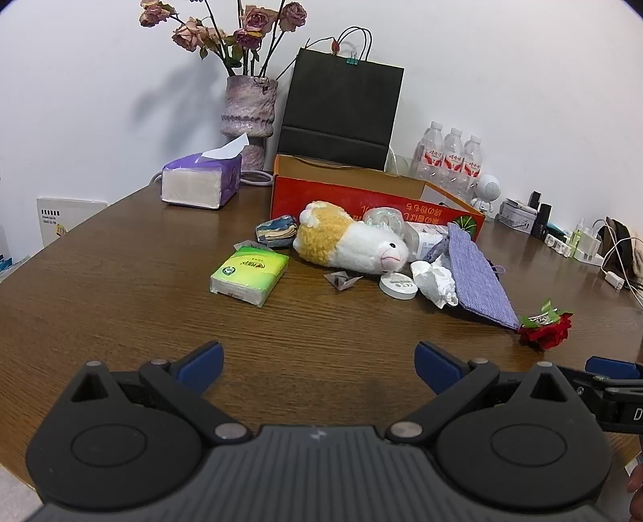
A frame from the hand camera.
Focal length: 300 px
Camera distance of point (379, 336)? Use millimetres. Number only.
236
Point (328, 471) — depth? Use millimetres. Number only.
47
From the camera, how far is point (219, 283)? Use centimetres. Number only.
23.9
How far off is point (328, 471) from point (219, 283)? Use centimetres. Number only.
21.1
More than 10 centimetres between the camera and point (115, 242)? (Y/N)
Y
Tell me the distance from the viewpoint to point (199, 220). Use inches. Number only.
15.1
